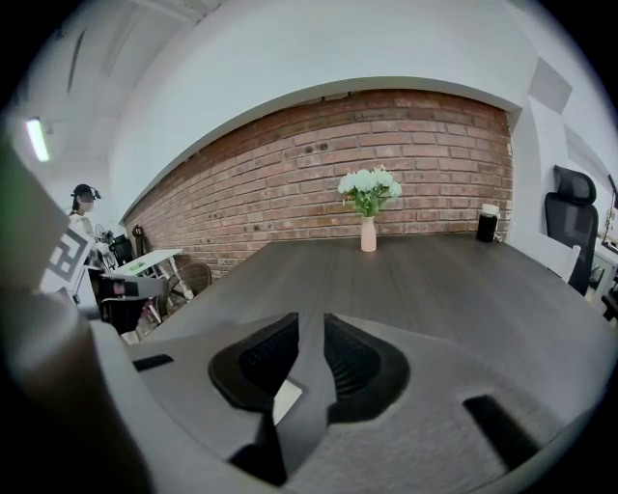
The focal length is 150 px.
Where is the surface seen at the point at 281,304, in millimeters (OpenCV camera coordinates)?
(-68, 145, 324)

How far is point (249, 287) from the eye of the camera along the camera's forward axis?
16.18 inches

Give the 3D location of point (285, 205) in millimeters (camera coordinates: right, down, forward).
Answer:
(-129, -194, 735)

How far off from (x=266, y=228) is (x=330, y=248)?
412 mm

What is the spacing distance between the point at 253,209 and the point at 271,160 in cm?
29.0

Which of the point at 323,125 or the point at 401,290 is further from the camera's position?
the point at 323,125

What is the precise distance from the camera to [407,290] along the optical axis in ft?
0.955

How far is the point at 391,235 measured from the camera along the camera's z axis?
2.057 ft

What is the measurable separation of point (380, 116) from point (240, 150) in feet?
2.376

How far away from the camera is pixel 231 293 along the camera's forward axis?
386mm

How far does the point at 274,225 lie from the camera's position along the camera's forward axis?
791mm

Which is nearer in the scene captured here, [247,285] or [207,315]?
[207,315]

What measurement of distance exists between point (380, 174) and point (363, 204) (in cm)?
10.4

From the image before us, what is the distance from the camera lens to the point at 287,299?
0.338 meters

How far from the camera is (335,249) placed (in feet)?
1.917

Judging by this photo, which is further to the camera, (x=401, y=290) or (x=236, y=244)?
(x=236, y=244)

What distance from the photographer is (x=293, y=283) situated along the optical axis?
403mm

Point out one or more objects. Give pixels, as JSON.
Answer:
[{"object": "case", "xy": [287, 400]}]
